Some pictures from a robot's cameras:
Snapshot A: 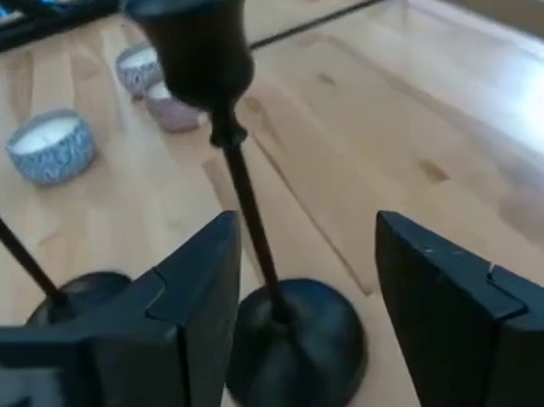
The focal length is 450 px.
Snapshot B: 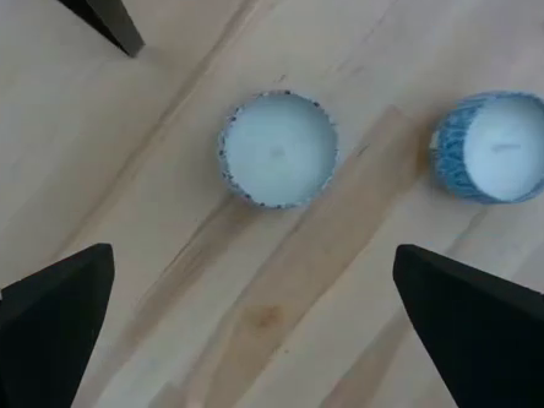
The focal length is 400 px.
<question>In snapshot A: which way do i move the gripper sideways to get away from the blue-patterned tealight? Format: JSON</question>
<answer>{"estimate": "right"}</answer>
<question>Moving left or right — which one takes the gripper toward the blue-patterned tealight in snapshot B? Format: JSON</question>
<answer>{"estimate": "right"}</answer>
